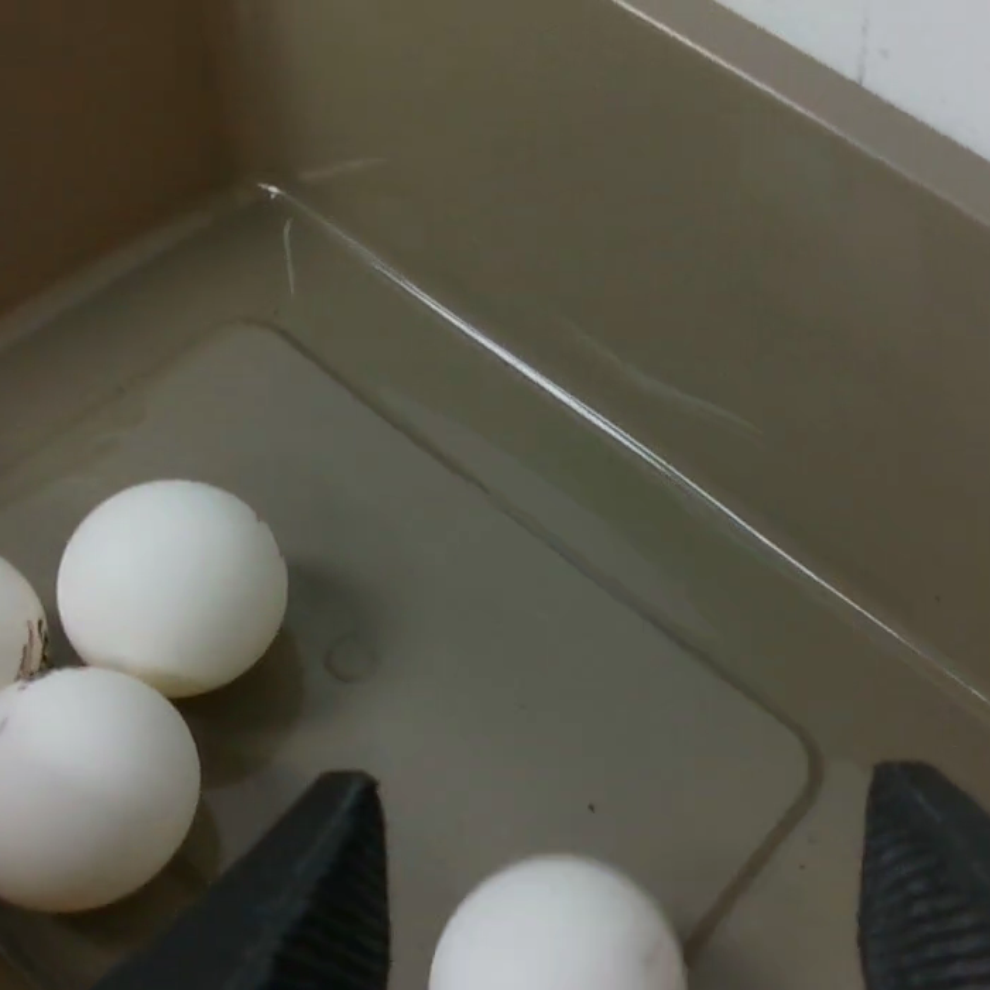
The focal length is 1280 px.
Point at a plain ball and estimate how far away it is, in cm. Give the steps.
Position in the image: (173, 576)
Opposite edges: (70, 541), (279, 627)
Span in the image = √((279 - 70)² + (627 - 541)²) = 226 px
True span ≈ 3.8 cm
Depth = focal length × true span / span in the image = 1280 × 3.8 / 226 = 21.5 cm
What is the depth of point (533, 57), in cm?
25.7
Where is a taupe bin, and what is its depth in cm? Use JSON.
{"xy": [781, 478], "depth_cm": 27.3}
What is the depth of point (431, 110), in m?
0.281
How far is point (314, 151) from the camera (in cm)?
31.3
